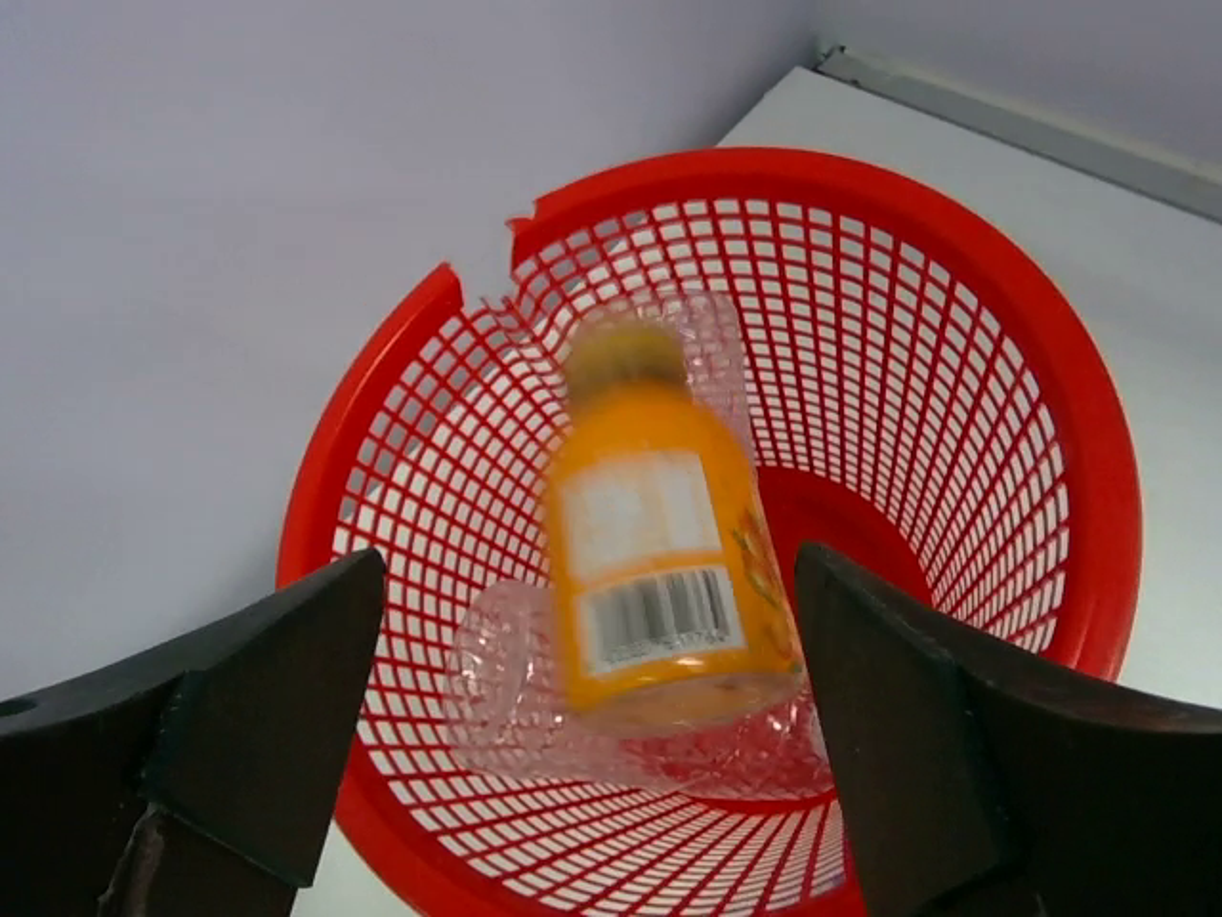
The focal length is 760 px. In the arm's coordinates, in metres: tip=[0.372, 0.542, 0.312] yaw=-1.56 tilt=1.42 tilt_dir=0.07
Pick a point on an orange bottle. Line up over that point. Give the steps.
Orange bottle: at (659, 554)
Spot straight below the gripper: (660, 638)
Gap right in the image ≈ 0.000 m
Gap up in the image ≈ 0.022 m
Image right, in the arm's axes = (cos(yaw), sin(yaw)) = (cos(-1.56), sin(-1.56)) = (0.011, -1.000)
Image up, in the arm's axes = (-sin(yaw), cos(yaw)) = (1.000, 0.011)
Move = gap right × image right + gap up × image up = 0.000 × (0.011, -1.000) + 0.022 × (1.000, 0.011) = (0.022, 0.000) m
Target = tip + move = (0.372, 0.542) + (0.022, 0.000) = (0.394, 0.542) m
Length of the move = √(0.022² + 0.000²) = 0.022 m
Already lined up (within 0.02 m)? 0.022 ≥ 0.02, so no
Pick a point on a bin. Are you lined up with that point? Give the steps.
Bin: at (1070, 383)
Spot straight below the gripper: (660, 638)
Gap right in the image ≈ 0.109 m
Gap up in the image ≈ 0.054 m
Image right, in the arm's axes = (cos(yaw), sin(yaw)) = (cos(-1.56), sin(-1.56)) = (0.011, -1.000)
Image up, in the arm's axes = (-sin(yaw), cos(yaw)) = (1.000, 0.011)
Move = gap right × image right + gap up × image up = 0.109 × (0.011, -1.000) + 0.054 × (1.000, 0.011) = (0.055, -0.108) m
Target = tip + move = (0.372, 0.542) + (0.055, -0.108) = (0.427, 0.434) m
Length of the move = √(0.055² + (-0.108)²) = 0.121 m
Lined up (within 0.02 m)? 0.121 ≥ 0.02, so no
